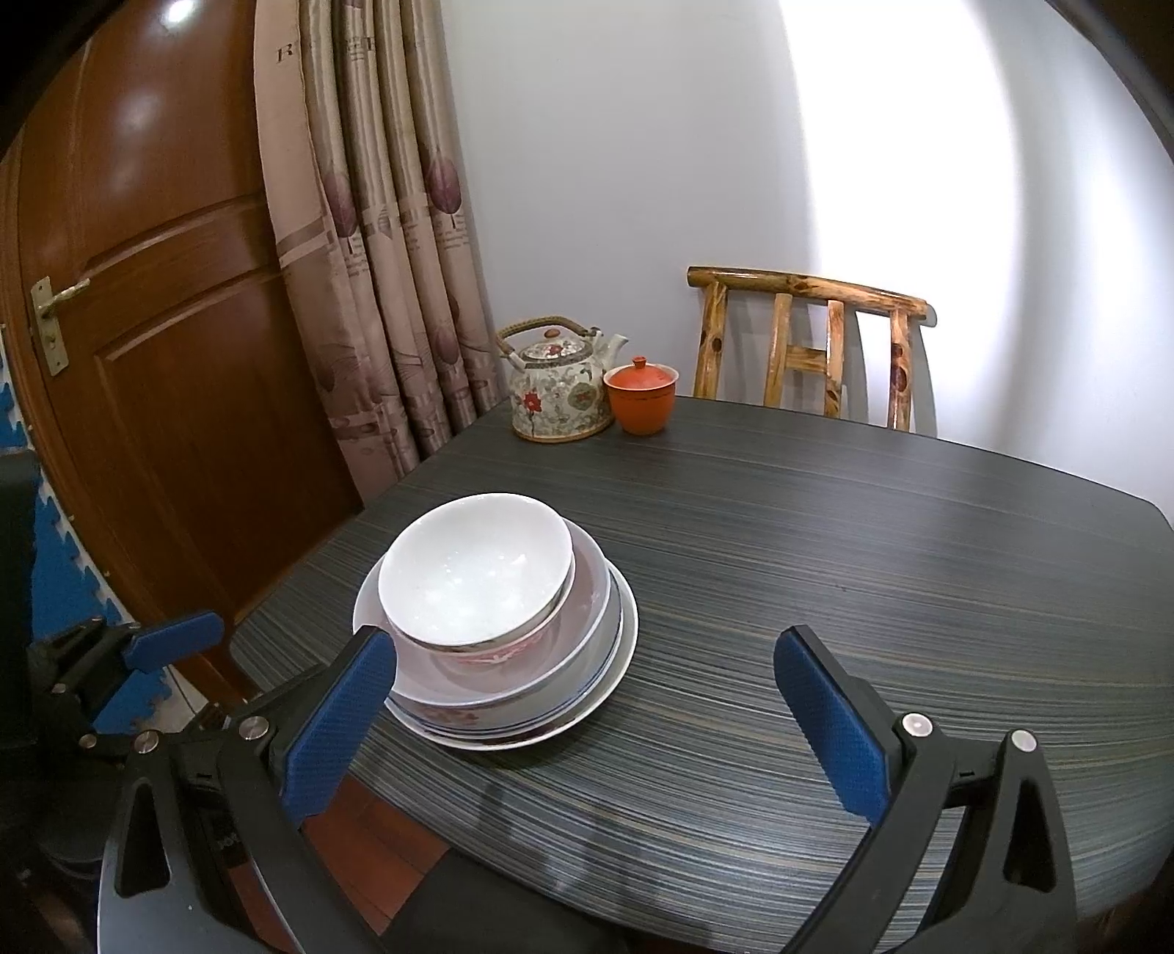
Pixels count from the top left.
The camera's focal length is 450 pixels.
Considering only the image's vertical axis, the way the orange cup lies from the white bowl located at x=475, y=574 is up.
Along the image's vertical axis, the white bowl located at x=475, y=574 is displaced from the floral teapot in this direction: down.
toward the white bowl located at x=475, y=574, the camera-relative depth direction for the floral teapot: closer
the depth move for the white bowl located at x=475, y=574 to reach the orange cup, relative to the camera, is farther
